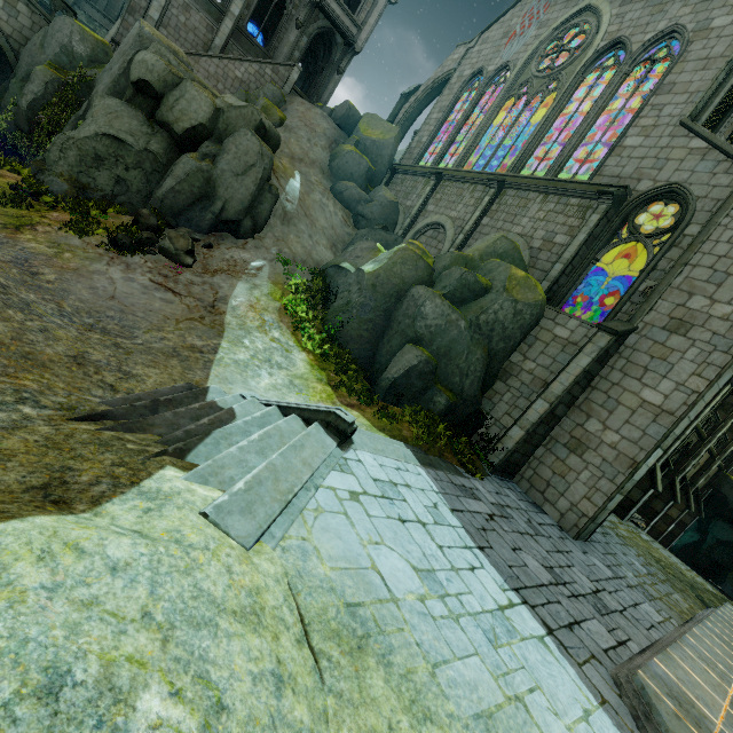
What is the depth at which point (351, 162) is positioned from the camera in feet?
73.7

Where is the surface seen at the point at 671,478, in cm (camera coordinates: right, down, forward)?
(1949, 713, 2341)

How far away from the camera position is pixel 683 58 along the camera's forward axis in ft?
45.2

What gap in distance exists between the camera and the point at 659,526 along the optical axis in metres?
27.7

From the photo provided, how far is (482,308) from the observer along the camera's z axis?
12289mm

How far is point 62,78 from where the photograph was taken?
54.4 ft

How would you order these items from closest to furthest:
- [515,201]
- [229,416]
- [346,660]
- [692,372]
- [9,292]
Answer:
1. [346,660]
2. [229,416]
3. [9,292]
4. [692,372]
5. [515,201]

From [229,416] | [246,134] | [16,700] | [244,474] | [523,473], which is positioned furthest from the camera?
[246,134]

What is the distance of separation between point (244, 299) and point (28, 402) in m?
8.30

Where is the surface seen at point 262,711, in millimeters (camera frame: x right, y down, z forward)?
(-653, 2177, 2311)

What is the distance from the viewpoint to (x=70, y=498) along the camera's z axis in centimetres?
310

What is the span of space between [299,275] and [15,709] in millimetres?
14495

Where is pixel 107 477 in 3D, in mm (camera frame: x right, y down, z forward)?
(-2570, 1095, 3631)

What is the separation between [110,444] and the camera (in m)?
4.34

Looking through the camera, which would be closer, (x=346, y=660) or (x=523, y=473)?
(x=346, y=660)

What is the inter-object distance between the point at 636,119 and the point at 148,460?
64.5ft

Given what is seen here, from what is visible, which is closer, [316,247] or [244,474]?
[244,474]

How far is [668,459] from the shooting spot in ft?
71.1

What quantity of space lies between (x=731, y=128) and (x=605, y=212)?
746cm

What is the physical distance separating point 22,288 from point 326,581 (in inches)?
352

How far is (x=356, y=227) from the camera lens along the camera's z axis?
2164cm

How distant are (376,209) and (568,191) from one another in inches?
421

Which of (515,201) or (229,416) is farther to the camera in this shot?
(515,201)
